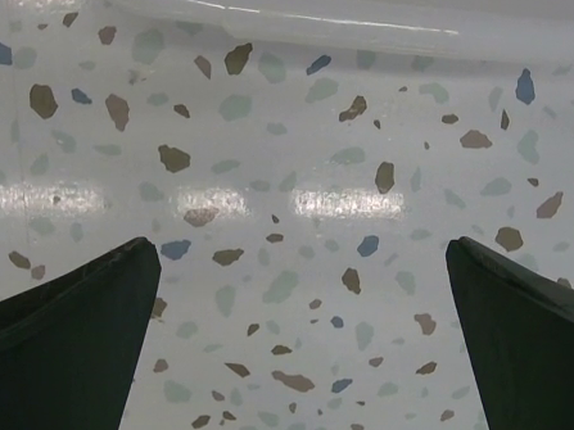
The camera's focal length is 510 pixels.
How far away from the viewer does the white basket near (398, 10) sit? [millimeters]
187 millimeters

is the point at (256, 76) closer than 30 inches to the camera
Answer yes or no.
yes

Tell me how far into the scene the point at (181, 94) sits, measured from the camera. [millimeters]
286 millimeters

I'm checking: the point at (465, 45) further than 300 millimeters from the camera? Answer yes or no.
no

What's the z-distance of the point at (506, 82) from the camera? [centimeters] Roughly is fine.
30 centimeters

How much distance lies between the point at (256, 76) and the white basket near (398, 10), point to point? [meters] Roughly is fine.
0.12 meters

